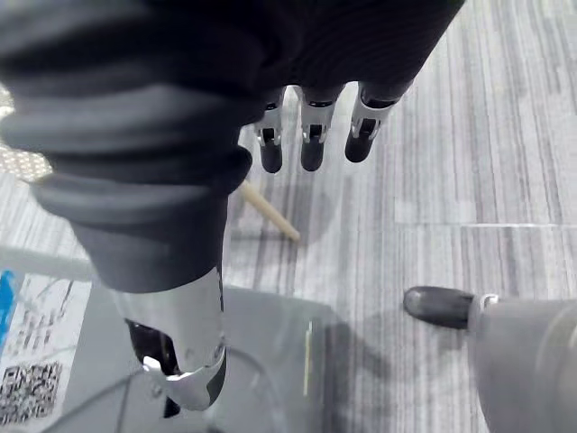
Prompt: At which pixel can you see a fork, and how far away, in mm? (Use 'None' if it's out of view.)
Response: None

